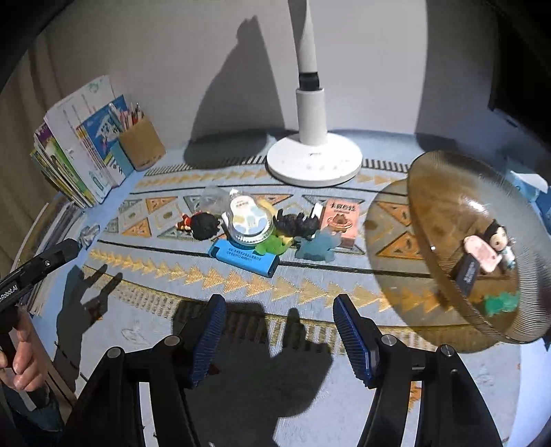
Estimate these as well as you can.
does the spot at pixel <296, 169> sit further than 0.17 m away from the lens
Yes.
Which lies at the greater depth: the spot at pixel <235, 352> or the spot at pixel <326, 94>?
The spot at pixel <326, 94>.
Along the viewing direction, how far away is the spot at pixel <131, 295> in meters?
Around 0.229 m.
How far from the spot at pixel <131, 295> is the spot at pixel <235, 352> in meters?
Around 0.168 m.
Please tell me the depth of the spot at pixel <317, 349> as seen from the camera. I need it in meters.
Around 0.171 m.
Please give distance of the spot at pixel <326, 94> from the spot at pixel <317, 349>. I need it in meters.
Around 0.399 m.
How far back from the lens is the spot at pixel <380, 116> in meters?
Around 0.318 m.
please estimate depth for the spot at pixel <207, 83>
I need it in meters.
Around 0.324 m.
